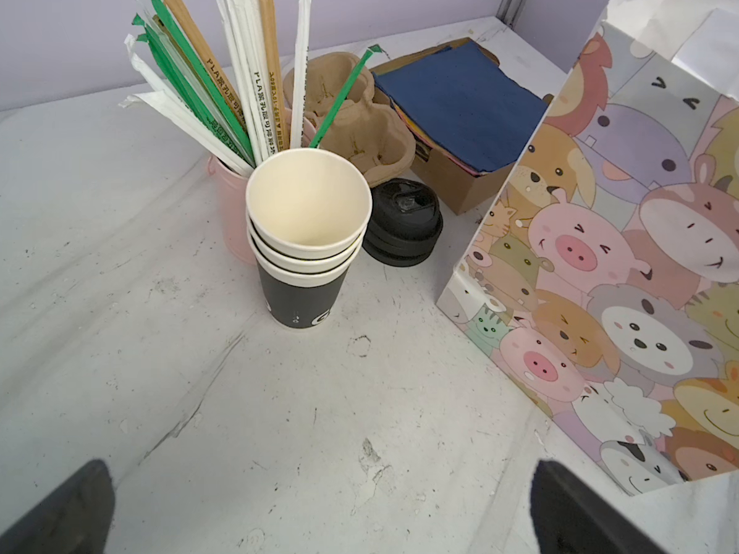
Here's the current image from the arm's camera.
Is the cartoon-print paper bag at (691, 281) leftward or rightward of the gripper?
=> right
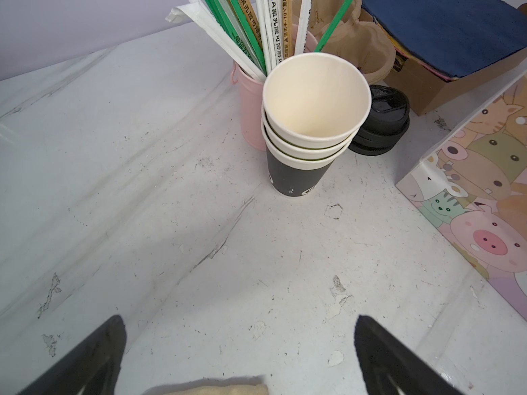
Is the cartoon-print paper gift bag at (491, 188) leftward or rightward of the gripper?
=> right
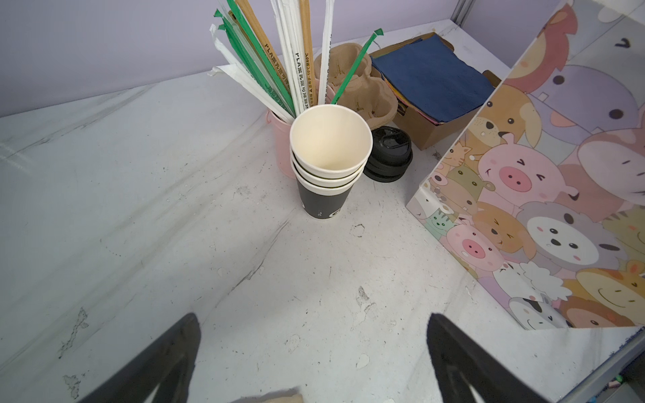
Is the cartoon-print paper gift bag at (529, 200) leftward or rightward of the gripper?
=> right
